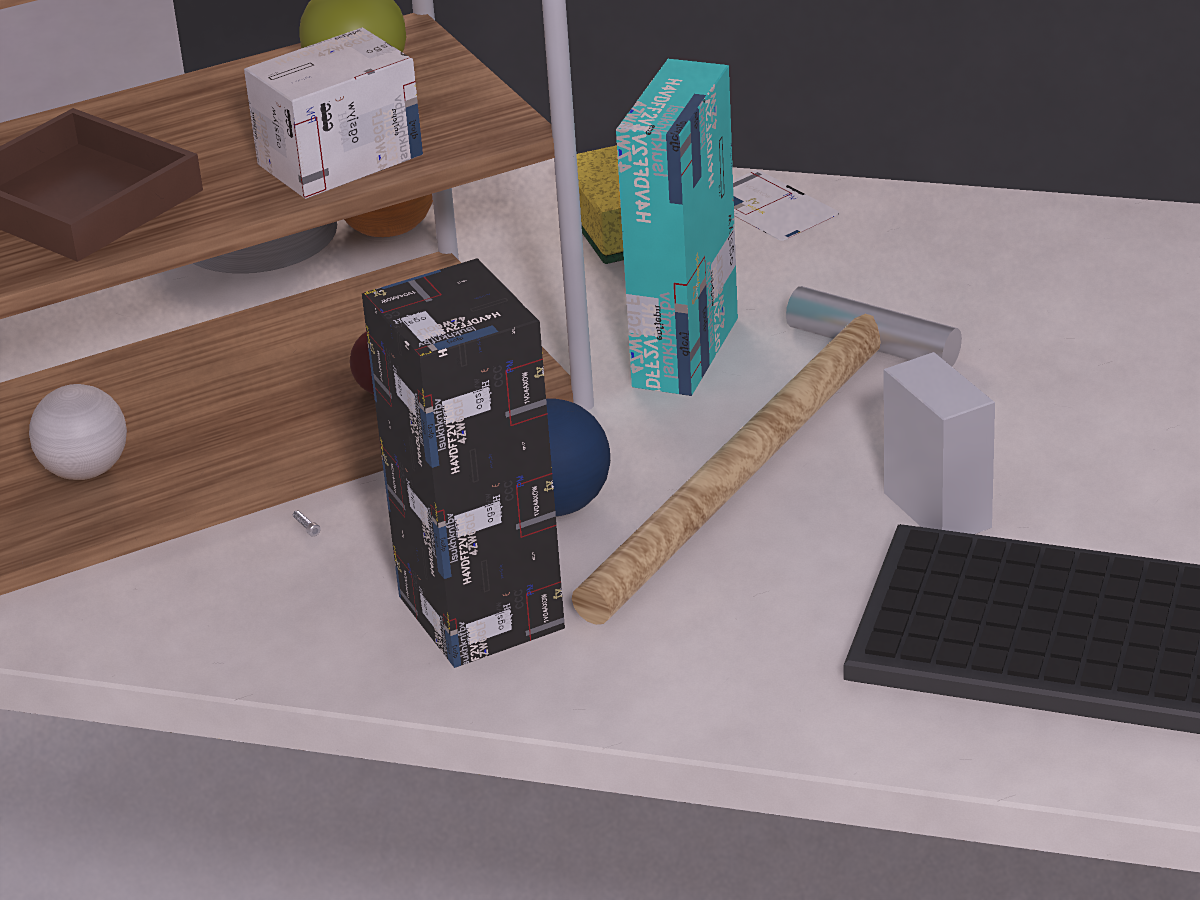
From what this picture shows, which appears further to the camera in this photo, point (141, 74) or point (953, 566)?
point (141, 74)

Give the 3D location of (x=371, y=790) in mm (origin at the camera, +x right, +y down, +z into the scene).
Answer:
(-200, 298, 2449)

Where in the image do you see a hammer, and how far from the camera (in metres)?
(763,434), 1.645 metres

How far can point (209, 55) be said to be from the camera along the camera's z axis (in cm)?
229.2

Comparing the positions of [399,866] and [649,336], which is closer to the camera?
[649,336]

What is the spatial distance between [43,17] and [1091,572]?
101.89 inches

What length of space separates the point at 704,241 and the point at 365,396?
0.23 m

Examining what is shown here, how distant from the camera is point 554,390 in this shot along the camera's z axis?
171.7cm

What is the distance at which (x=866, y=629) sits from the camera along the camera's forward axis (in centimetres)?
150.1

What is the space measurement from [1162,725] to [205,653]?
0.52 metres

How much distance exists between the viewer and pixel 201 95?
169.0cm

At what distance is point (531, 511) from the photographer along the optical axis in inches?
58.55

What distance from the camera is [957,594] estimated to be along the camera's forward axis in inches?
59.93

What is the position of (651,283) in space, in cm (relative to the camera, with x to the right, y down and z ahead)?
(3.1, -10.0, 168.8)

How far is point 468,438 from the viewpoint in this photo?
1.44 meters

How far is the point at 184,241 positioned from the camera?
1.54m

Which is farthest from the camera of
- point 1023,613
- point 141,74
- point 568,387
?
point 141,74

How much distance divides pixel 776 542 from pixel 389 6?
0.39 m

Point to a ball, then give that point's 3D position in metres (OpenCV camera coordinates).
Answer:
(77, 432), at (-0.304, -0.010, 1.629)
